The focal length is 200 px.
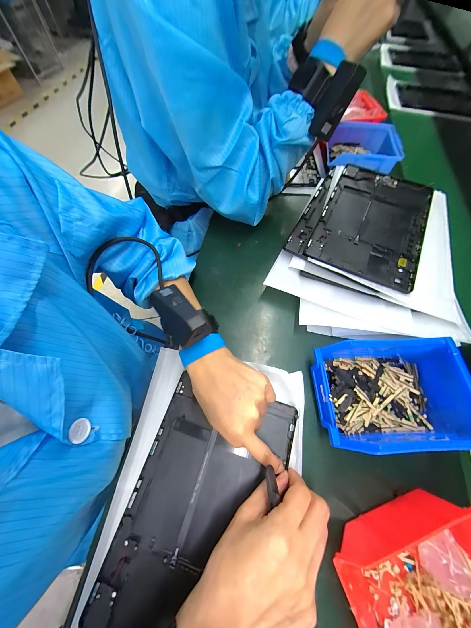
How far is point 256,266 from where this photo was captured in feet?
1.153

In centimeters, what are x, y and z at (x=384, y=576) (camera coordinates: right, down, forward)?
(14.4, 25.3, 19.5)

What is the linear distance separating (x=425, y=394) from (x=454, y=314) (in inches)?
4.43

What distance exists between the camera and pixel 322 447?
0.827ft

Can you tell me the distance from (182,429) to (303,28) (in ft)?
2.272

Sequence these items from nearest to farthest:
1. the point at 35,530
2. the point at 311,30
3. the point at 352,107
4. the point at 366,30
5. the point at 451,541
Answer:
the point at 35,530
the point at 451,541
the point at 366,30
the point at 311,30
the point at 352,107

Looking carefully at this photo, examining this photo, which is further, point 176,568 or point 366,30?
point 366,30

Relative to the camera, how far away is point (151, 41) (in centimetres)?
21.4

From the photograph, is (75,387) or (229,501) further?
(229,501)

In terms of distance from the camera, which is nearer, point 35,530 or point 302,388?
point 35,530

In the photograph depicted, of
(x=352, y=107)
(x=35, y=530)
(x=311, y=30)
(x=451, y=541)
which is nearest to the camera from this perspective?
(x=35, y=530)

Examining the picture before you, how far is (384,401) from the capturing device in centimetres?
23.7

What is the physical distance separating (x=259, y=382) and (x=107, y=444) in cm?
16.3

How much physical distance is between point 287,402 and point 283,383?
23 millimetres

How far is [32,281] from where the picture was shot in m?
0.143

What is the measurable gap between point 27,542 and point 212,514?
0.504 ft

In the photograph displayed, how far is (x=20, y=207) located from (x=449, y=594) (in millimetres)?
500

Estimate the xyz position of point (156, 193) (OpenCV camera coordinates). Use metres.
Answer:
(-0.167, -0.253, 0.424)

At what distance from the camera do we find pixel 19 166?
0.151 meters

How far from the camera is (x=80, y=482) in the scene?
0.180 metres

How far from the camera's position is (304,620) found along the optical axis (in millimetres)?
144

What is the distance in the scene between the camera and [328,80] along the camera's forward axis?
263mm

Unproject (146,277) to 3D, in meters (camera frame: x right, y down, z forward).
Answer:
(-0.114, -0.047, 0.260)
